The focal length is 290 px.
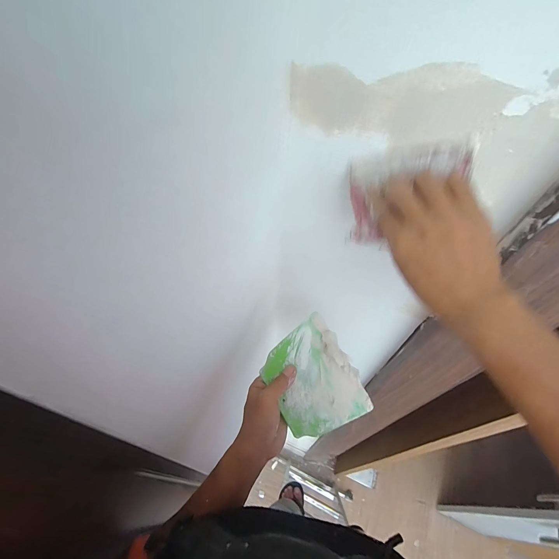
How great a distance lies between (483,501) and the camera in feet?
5.948

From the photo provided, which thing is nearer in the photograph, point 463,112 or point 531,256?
point 463,112

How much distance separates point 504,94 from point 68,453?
0.552 metres

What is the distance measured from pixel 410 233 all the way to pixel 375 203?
63mm

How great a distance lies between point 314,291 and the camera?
0.623 m

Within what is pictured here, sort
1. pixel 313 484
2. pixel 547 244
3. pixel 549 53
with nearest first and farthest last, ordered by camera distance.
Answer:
1. pixel 549 53
2. pixel 547 244
3. pixel 313 484

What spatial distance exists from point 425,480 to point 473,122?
2.466m

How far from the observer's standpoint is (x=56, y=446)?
300mm

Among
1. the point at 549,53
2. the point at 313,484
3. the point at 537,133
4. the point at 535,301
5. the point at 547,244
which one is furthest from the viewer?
the point at 313,484

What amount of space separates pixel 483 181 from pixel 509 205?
4.6cm

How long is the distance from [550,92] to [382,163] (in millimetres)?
143

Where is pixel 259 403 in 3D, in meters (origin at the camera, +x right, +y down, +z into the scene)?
(-0.027, 0.169, 0.393)

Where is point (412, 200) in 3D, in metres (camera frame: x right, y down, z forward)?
(0.121, -0.072, 0.262)

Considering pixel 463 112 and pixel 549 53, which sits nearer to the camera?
pixel 549 53

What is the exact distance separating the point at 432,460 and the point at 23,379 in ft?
8.013

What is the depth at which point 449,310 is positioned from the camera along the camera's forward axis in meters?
0.257

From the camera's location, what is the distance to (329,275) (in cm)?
61.6

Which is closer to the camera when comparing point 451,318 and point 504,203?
point 451,318

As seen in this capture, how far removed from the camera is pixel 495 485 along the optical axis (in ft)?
5.845

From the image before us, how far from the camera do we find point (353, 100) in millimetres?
300

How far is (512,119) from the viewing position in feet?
0.857

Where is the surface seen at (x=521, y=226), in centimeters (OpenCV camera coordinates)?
(26.6, -5.8, 31.7)

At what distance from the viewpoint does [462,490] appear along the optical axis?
74.46 inches
